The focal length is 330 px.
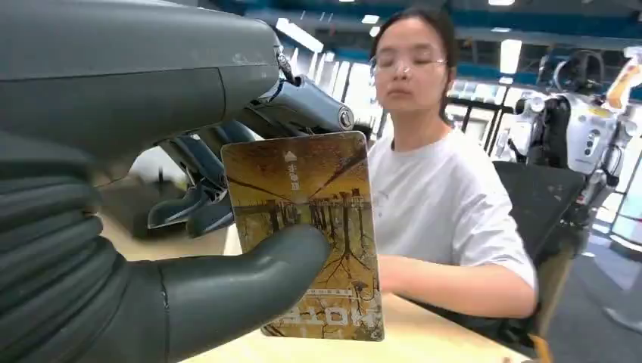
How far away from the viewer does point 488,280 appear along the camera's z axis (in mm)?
473

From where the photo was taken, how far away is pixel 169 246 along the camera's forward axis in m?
0.469

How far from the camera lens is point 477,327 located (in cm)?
51.6
